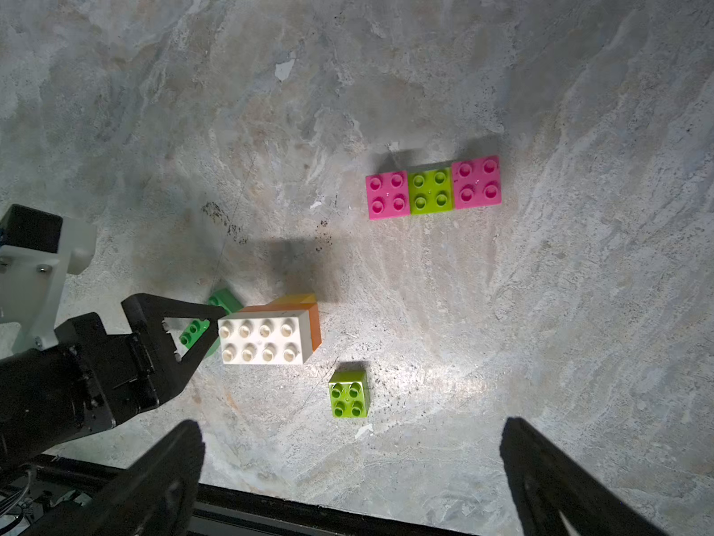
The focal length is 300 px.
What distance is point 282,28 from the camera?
257 mm

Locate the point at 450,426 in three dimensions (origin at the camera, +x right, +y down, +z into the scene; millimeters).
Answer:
(83, 132, 275)

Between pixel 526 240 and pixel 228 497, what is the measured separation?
0.393 metres

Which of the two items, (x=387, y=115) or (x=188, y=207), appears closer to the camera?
(x=387, y=115)

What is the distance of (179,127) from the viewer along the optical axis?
288 mm

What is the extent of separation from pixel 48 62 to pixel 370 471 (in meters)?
0.516

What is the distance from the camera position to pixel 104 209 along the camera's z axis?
0.317m

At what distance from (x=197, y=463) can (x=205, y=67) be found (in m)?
0.307

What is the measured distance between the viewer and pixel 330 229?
0.893ft

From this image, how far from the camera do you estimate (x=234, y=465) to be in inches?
12.90

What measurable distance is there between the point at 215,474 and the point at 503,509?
295mm

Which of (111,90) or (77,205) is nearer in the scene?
(111,90)

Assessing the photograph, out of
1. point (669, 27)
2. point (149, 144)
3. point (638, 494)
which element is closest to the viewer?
point (669, 27)

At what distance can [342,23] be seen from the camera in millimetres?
248

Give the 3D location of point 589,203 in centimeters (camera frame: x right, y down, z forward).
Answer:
(17.5, -4.6, 23.2)

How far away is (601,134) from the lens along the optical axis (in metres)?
0.225

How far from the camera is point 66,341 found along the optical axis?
17.4 centimetres

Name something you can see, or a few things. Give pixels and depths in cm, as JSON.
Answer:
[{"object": "white brick", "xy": [266, 342], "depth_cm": 21.0}]
